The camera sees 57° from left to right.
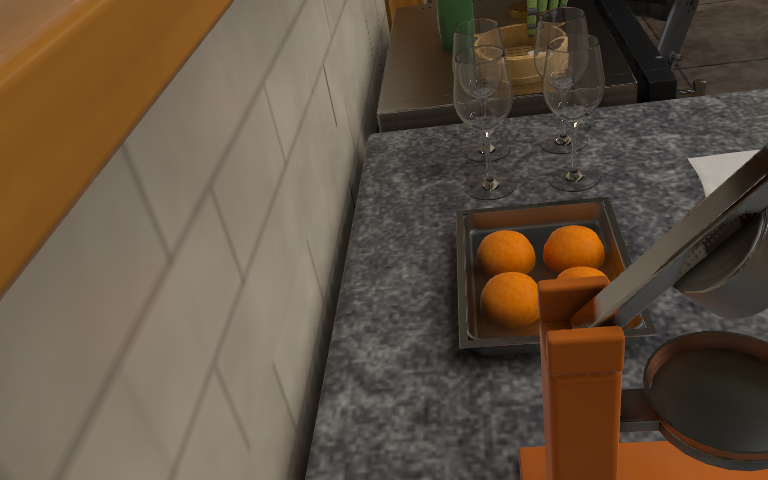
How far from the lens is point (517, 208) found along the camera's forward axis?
93.0cm

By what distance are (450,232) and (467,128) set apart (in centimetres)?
30.6

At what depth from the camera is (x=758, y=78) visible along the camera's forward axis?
3.017m

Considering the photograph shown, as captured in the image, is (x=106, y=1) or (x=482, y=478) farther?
(x=482, y=478)

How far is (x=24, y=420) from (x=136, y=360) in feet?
0.344

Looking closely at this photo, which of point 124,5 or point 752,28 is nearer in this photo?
point 124,5

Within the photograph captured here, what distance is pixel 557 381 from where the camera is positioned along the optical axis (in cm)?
43.5

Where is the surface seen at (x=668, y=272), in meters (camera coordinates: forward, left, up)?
(0.401, -0.162, -0.019)

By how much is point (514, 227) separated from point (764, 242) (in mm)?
572

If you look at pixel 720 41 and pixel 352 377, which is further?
pixel 720 41

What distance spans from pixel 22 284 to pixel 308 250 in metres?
0.524

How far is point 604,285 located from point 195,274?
11.35 inches

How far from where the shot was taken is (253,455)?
60.3 cm

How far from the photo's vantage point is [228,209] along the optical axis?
59.7 cm

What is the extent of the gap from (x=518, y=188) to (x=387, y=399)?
0.423 metres

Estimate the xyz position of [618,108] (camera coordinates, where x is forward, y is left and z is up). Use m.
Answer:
(1.175, -0.391, 0.220)

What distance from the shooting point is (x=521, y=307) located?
77.8 cm

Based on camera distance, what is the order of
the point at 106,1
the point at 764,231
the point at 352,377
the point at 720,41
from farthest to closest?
1. the point at 720,41
2. the point at 352,377
3. the point at 764,231
4. the point at 106,1

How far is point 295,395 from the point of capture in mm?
740

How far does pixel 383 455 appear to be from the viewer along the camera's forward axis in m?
0.678

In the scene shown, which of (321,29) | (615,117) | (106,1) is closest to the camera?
(106,1)

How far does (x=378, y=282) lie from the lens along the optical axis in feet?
2.946

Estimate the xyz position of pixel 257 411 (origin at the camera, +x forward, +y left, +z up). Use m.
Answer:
(0.622, 0.112, -0.152)
